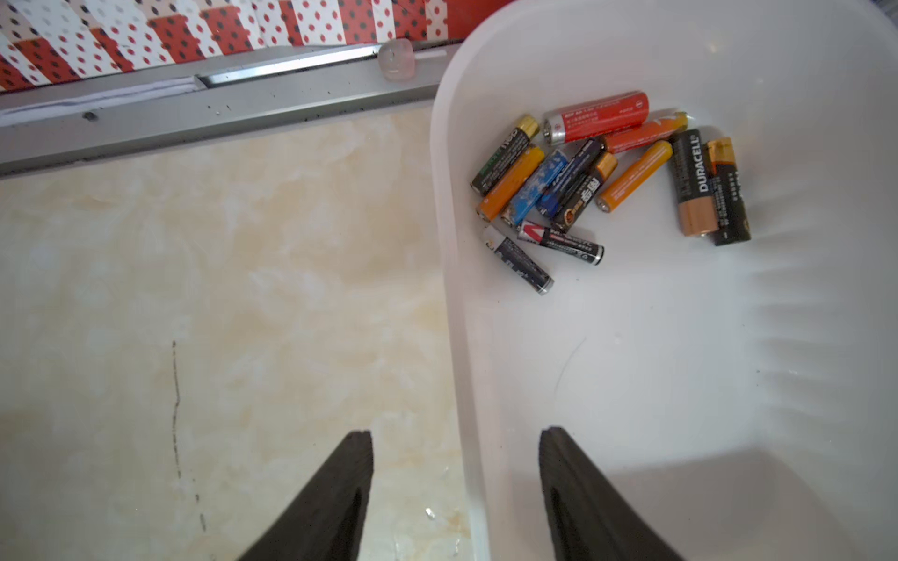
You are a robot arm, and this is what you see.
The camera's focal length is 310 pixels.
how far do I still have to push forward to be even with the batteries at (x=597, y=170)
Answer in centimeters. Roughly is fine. Something like 10 centimeters.
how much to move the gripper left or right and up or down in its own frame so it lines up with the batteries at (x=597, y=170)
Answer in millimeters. You'd move 72 millimeters to the right and 62 millimeters up.
